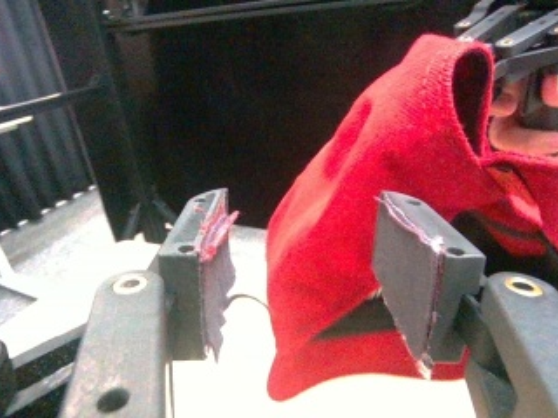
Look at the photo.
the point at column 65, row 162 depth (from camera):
2.32 metres
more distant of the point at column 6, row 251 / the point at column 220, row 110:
The point at column 6, row 251
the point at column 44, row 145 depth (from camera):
2.19 metres
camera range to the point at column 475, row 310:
0.07 metres
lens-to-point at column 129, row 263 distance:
0.63 metres
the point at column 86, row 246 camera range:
1.93 metres
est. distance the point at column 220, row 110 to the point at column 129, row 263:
0.86 metres
